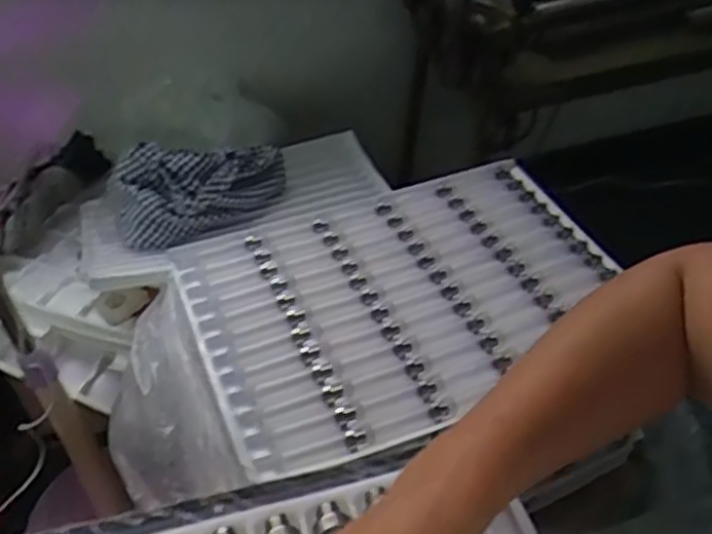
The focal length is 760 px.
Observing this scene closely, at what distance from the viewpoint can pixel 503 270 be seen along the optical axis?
0.837 metres

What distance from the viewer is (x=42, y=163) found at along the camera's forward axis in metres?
1.173

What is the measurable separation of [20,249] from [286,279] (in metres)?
0.521

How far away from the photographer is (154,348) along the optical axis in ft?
2.654

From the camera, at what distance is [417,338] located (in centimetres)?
76.8

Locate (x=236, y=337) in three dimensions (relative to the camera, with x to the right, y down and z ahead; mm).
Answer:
(-122, 72, 773)

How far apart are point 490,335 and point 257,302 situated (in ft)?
0.816

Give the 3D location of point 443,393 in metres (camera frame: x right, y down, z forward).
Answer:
(0.083, 0.120, 0.715)

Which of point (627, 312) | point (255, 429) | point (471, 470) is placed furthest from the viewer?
point (255, 429)

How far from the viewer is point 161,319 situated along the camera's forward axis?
0.829 m

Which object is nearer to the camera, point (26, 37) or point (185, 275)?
point (185, 275)

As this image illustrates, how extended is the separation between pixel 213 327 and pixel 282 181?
0.417 meters

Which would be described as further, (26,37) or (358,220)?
(26,37)

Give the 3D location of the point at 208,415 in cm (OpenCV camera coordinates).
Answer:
(-14.3, 14.4, 73.2)

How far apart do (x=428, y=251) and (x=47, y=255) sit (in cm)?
59.1

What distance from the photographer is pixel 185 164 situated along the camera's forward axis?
40.79 inches

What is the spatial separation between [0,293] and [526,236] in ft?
1.943

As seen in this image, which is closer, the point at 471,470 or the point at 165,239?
the point at 471,470

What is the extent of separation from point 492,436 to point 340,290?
52.1 cm

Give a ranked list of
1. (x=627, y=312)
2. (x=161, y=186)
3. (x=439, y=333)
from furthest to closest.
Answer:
(x=161, y=186) > (x=439, y=333) > (x=627, y=312)

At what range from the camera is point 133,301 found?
100.0 centimetres

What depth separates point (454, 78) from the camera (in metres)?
1.017

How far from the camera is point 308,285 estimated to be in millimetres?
818
